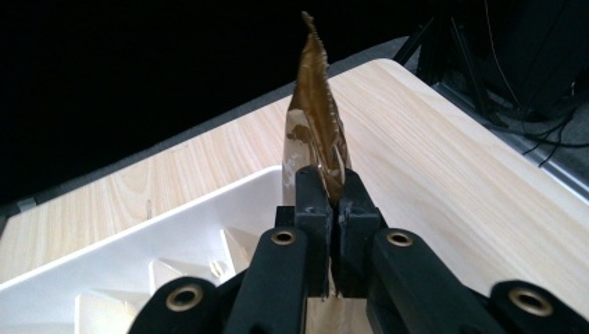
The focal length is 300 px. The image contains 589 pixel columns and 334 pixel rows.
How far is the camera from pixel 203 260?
0.782 ft

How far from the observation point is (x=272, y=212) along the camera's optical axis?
0.749 ft

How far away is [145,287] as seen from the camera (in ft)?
0.762

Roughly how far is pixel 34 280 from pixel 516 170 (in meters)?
0.381

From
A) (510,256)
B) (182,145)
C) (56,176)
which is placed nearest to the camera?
(510,256)

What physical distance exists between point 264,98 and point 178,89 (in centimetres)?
29.4

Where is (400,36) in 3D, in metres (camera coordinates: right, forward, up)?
(0.422, 1.190, 0.513)

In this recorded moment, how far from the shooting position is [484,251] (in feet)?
0.781

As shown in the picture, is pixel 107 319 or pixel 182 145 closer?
pixel 107 319

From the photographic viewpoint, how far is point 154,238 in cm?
20.0

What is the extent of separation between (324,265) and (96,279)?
19.6 cm

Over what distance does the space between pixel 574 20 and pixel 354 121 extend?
2.949 ft

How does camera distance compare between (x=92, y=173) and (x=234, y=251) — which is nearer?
(x=234, y=251)

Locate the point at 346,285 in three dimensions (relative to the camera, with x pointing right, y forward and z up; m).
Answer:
(0.014, 0.080, -0.032)

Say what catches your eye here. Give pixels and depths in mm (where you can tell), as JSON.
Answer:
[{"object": "tray", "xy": [125, 235], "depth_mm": 189}, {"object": "sachet", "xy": [316, 128]}]

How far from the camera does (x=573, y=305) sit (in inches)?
8.20

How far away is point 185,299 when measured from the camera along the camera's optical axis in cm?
5.7

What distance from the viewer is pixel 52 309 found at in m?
0.207
